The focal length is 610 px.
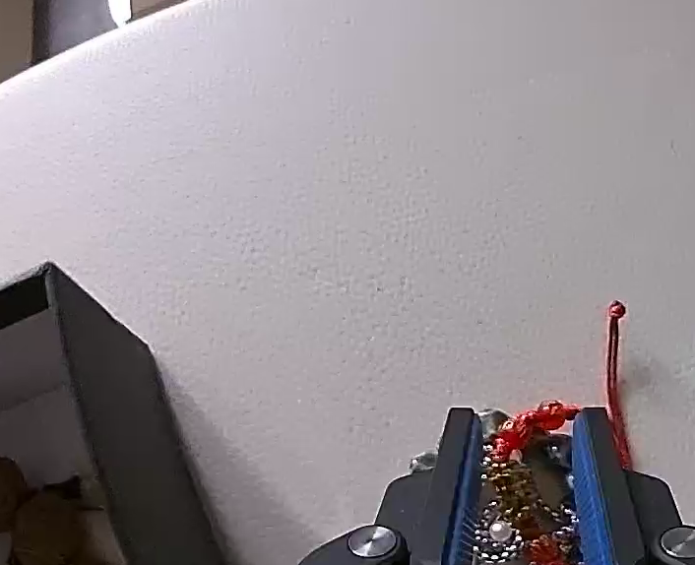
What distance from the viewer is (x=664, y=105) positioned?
6.79 inches

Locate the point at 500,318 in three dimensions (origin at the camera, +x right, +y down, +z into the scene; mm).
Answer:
(39, 9, 153)

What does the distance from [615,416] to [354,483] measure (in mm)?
68

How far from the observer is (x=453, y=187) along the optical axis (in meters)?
0.166

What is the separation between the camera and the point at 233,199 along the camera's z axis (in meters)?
0.169

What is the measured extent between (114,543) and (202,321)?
6.1 cm

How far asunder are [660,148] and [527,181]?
0.154ft

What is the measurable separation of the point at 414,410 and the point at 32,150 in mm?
147

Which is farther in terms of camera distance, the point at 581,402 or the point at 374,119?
the point at 374,119

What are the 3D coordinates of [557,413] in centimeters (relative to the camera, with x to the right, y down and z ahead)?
(4.9, 3.2, 13.6)

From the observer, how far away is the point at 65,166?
0.579 ft

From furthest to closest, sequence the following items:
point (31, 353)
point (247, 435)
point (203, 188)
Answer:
point (203, 188), point (247, 435), point (31, 353)

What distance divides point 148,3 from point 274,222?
77.6 centimetres

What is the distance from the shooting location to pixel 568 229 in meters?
0.160

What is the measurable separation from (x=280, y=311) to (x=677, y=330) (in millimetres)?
107

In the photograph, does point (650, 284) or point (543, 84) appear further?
point (543, 84)

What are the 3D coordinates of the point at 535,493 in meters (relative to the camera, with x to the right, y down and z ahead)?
(0.041, 0.049, 0.127)

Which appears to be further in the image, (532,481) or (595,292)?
(595,292)

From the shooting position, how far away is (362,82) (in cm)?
18.1

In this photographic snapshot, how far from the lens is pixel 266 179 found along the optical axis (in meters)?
0.171

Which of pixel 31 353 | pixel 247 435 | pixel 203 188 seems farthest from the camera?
pixel 203 188

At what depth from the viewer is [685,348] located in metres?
0.145

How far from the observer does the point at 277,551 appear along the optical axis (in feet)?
0.448
